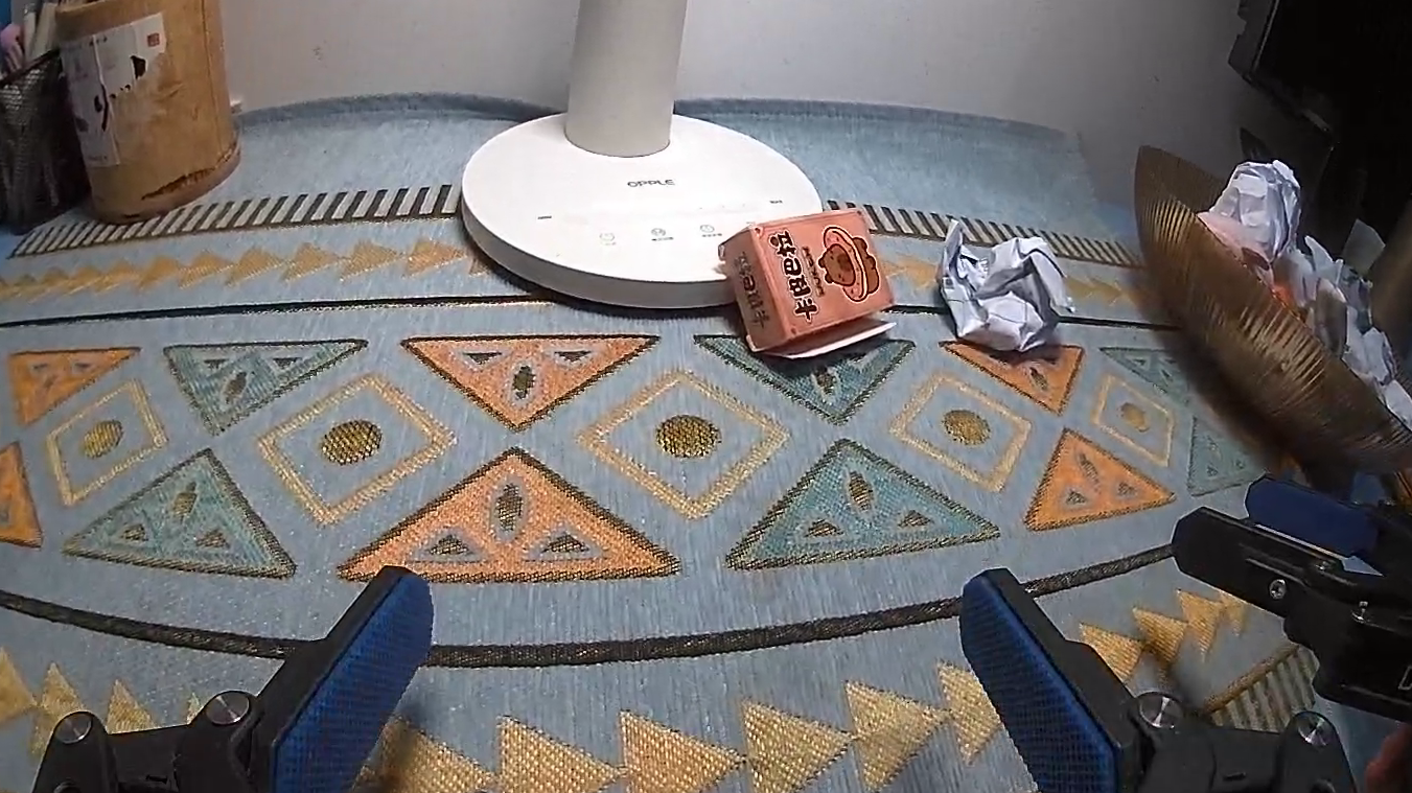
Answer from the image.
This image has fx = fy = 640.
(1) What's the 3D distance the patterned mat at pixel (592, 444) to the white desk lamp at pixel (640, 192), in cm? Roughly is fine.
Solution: Estimated: 12 cm.
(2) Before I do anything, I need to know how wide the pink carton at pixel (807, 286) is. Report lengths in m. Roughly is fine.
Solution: About 0.04 m across.
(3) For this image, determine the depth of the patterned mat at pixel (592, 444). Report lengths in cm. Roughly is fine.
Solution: I'd say 18 cm.
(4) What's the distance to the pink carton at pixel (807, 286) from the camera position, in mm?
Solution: Its depth is about 211 mm.
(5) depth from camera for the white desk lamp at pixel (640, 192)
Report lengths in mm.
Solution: Approximately 257 mm.
